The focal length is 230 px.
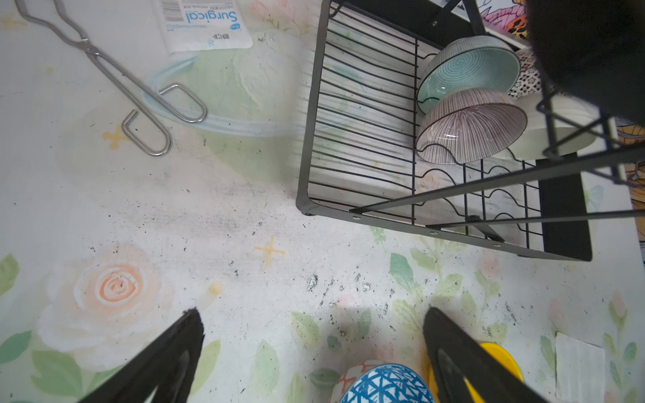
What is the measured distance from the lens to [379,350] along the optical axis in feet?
0.885

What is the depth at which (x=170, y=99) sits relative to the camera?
0.245 metres

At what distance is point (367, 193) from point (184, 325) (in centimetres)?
25.0

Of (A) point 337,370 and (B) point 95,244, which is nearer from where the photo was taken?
(B) point 95,244

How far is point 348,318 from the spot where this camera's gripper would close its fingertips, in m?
0.194

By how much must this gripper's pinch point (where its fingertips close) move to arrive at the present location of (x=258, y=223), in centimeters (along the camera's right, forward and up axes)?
(-6.3, 15.7, 2.1)

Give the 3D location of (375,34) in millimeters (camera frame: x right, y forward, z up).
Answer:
(91, 343, 226)

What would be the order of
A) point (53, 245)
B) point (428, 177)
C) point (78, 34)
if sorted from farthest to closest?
1. point (428, 177)
2. point (78, 34)
3. point (53, 245)

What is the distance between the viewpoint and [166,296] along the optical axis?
8.46 inches

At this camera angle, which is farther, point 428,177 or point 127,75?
point 428,177

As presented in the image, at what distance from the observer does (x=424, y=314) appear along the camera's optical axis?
0.297 m

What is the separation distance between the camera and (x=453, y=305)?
312 millimetres

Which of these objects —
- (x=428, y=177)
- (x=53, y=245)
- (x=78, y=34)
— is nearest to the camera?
(x=53, y=245)

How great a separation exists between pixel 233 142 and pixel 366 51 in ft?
0.766

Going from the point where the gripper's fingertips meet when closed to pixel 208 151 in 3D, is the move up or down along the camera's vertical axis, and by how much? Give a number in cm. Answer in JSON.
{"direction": "up", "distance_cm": 9.4}

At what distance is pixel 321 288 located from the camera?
0.261 m

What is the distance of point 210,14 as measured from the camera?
0.270 metres

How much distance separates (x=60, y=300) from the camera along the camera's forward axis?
0.192 metres

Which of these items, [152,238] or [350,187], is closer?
[152,238]

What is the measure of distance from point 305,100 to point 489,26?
1.607 ft

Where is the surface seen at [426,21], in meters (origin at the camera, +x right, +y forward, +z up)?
(0.157, 0.320, 0.228)

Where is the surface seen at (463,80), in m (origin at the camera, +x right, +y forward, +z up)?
(0.210, 0.322, 0.151)

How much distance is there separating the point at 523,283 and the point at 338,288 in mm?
321

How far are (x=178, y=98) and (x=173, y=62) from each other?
0.040 m

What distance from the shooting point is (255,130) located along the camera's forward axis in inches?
10.54

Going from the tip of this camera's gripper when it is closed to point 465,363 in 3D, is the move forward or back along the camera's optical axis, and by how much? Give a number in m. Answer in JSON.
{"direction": "back", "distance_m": 0.021}

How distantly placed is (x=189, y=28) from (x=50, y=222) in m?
0.227
